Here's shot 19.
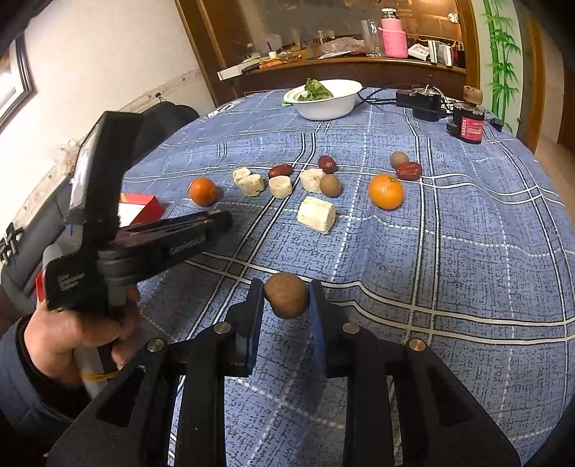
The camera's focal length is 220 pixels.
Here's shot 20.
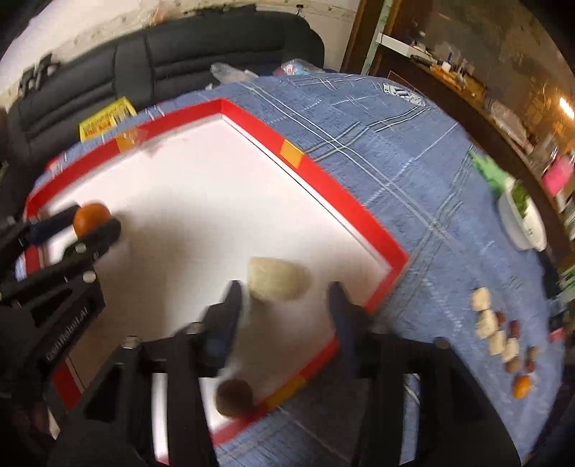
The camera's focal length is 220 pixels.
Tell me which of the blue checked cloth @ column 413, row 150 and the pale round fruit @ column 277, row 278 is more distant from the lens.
the blue checked cloth
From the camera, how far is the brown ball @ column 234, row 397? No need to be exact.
around 9 cm
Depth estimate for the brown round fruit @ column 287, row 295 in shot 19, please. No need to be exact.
around 11 cm
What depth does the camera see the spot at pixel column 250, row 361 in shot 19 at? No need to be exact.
around 7 cm
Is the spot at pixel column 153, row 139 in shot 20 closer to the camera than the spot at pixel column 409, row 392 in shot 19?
no
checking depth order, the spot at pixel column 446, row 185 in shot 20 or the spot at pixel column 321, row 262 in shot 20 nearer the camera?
the spot at pixel column 321, row 262 in shot 20
